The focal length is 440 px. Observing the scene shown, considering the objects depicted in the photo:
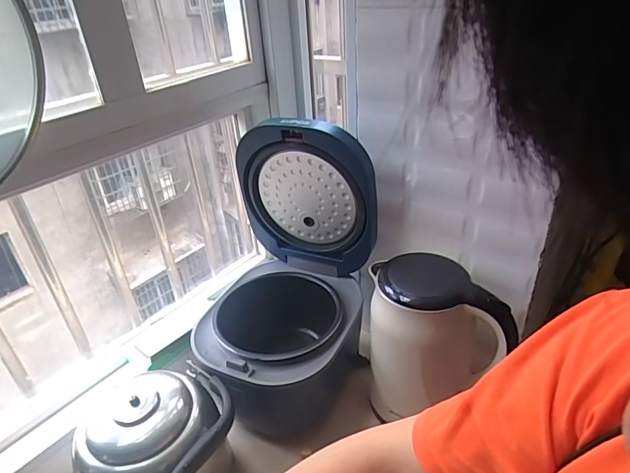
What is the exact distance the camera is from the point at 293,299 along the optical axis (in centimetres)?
82.4

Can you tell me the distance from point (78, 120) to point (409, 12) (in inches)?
16.73

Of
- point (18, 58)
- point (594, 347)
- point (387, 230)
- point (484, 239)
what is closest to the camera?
point (594, 347)

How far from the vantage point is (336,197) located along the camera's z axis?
2.304 feet

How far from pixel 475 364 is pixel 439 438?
0.393 m

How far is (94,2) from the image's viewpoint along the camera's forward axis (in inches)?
38.88

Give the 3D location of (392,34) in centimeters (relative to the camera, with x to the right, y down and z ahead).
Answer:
(10.2, -26.6, 58.1)

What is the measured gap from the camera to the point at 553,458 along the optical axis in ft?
0.817

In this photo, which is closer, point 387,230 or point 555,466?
point 555,466

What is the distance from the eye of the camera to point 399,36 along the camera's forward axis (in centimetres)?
57.7

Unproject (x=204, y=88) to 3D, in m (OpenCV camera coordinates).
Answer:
(-0.165, -0.221, 0.659)

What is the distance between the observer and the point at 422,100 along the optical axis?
602mm

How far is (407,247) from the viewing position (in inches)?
27.97

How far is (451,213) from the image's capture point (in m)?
0.646

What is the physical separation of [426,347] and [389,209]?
8.96 inches

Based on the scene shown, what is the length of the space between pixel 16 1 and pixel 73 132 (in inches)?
5.59

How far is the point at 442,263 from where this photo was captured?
24.76 inches

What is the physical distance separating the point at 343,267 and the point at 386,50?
355mm

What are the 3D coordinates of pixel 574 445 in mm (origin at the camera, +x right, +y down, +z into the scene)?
(141, 113, 240)

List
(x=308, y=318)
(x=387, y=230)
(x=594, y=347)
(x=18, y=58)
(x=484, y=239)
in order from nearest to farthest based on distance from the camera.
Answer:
(x=594, y=347) → (x=18, y=58) → (x=484, y=239) → (x=387, y=230) → (x=308, y=318)

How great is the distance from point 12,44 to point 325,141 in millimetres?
389

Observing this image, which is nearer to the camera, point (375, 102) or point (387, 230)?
point (375, 102)

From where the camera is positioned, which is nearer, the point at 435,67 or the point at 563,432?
the point at 563,432
